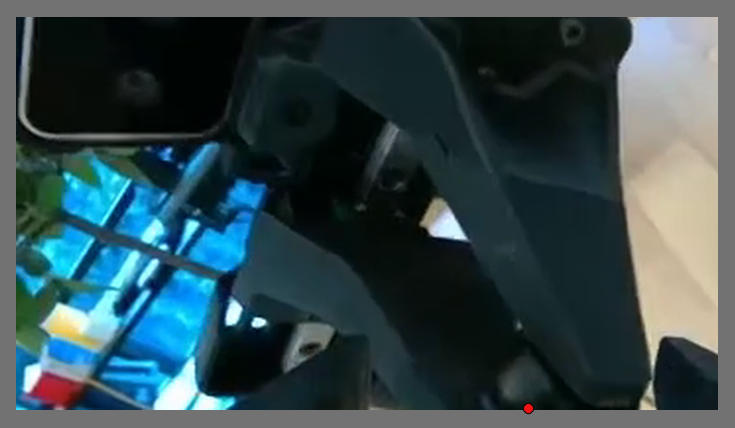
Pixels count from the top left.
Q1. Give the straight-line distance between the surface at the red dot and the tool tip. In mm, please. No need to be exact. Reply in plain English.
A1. Roughly 12 mm.

